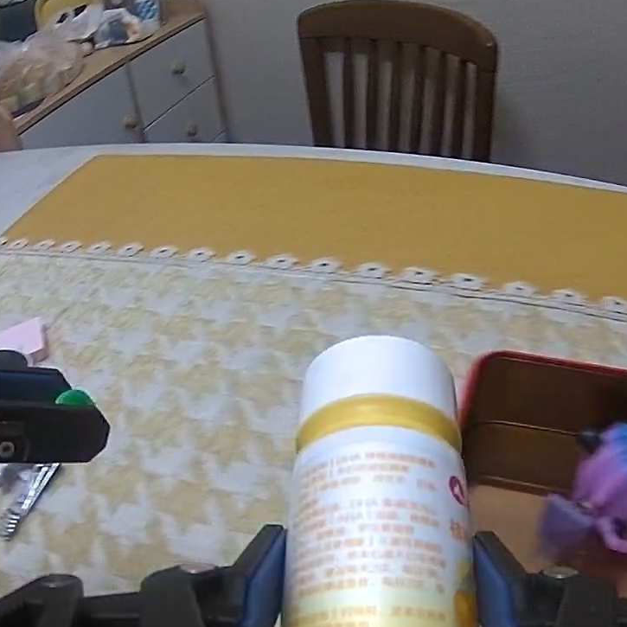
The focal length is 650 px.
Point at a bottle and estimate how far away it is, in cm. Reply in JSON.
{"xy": [378, 619], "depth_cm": 10.5}
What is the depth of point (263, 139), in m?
1.335
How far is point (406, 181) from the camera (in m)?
0.547
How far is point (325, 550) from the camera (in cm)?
11.8
